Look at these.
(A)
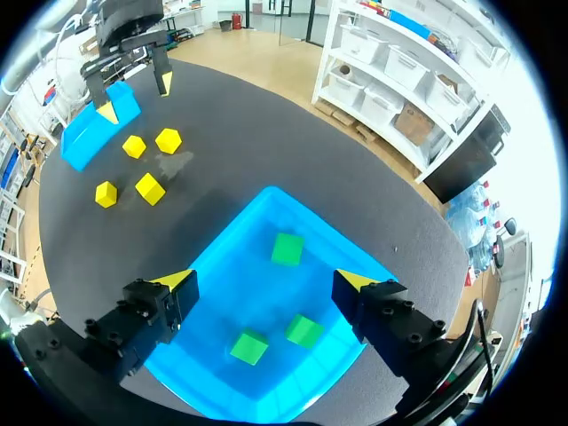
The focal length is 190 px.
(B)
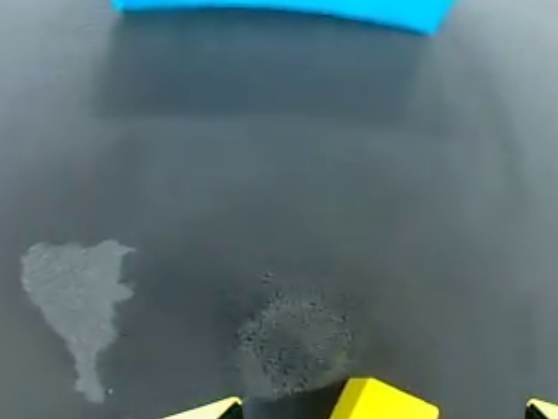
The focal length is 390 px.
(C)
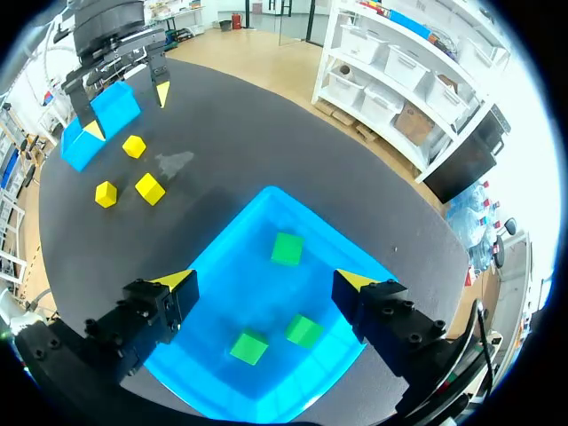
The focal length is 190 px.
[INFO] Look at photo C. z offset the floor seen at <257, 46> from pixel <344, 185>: 166.4 cm
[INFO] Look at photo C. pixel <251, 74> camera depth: 156.5 cm
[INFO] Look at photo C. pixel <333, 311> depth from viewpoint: 19.2 cm
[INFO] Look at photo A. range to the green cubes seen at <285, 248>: 19.6 cm
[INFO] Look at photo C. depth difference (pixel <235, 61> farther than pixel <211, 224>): 146.2 cm
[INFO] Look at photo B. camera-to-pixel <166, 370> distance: 14.3 cm
